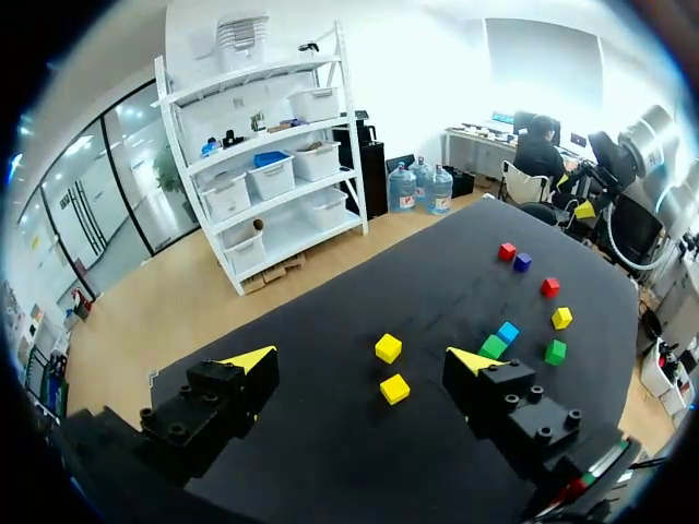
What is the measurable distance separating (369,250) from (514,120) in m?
2.027

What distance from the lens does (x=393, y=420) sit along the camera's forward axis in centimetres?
26.4

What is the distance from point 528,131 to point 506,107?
2.895ft

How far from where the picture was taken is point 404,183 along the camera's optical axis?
191.9 cm

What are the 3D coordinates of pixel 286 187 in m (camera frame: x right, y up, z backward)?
(-0.462, 0.503, -1.340)

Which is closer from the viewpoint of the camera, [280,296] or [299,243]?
[280,296]

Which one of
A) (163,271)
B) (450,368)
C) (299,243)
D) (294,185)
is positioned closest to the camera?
(450,368)

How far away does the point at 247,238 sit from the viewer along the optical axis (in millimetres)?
1386

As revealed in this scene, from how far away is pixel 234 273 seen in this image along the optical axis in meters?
1.409

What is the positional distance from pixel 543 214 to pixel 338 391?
59.91 inches

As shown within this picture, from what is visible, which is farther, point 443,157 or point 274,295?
point 443,157

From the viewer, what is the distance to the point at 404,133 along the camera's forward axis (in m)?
2.066

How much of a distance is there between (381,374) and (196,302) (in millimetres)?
1739

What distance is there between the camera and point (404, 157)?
7.223 ft

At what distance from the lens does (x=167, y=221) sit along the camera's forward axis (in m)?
2.231

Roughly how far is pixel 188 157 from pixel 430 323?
5.851 feet

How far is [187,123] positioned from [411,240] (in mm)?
1690

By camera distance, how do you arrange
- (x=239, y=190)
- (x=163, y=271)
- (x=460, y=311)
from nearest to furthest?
(x=460, y=311) → (x=239, y=190) → (x=163, y=271)

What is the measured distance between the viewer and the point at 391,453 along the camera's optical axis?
22.7 centimetres

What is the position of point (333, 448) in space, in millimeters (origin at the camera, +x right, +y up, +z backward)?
(-36, -245, -239)

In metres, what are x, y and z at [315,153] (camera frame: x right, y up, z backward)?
(-0.286, 0.724, -1.322)

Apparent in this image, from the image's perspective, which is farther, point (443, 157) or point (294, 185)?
point (443, 157)

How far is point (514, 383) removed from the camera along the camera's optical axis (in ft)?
0.200
